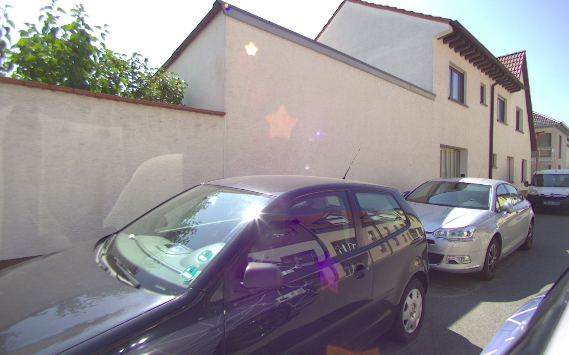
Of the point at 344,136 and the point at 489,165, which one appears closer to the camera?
the point at 344,136

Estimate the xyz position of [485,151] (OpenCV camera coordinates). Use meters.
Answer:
(8.85, -0.96, 12.68)

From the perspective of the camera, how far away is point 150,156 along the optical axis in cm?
381

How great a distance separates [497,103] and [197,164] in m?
15.1

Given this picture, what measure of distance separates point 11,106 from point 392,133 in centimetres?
733

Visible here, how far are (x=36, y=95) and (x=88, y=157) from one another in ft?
2.52

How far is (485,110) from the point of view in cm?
1263

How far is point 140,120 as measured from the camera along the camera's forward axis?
3.73m

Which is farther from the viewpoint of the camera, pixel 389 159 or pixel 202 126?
pixel 389 159

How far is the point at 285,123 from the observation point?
5324 millimetres

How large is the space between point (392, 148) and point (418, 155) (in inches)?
57.7

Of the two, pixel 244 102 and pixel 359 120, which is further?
pixel 359 120

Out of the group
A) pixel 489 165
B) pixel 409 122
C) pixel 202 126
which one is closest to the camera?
pixel 202 126

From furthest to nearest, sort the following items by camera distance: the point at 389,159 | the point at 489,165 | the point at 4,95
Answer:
1. the point at 489,165
2. the point at 389,159
3. the point at 4,95

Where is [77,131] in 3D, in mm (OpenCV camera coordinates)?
(-2285, -461, 3310)

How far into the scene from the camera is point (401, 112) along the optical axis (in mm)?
7919

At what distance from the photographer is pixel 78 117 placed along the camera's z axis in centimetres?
330

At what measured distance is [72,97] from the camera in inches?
129

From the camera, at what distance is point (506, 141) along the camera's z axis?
48.6 feet

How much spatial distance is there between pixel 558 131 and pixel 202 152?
35314 millimetres

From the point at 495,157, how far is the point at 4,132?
17.1 m

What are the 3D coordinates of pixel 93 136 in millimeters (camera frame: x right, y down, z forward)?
(-2173, -422, 3411)

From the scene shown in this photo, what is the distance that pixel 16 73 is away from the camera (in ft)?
11.6
